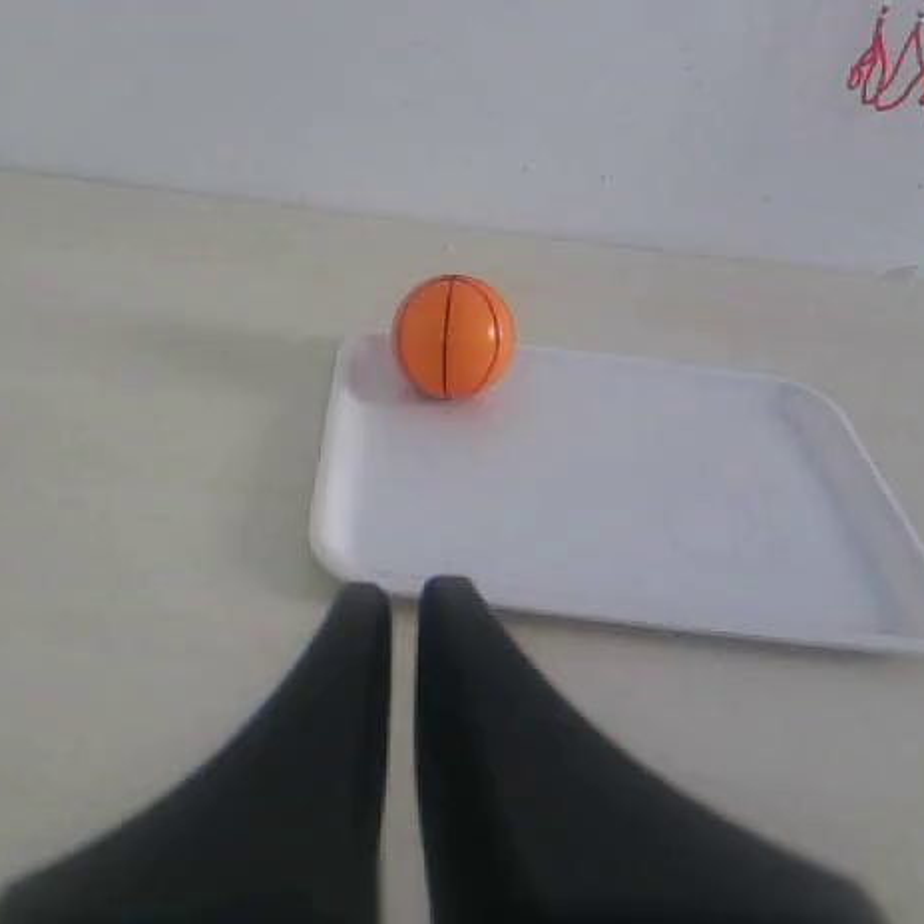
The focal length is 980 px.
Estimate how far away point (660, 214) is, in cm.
66.3
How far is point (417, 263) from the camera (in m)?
0.623
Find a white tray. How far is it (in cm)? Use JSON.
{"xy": [668, 516], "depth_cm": 43.5}
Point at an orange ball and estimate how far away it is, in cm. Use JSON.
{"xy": [453, 335], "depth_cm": 45.3}
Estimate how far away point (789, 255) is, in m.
0.679
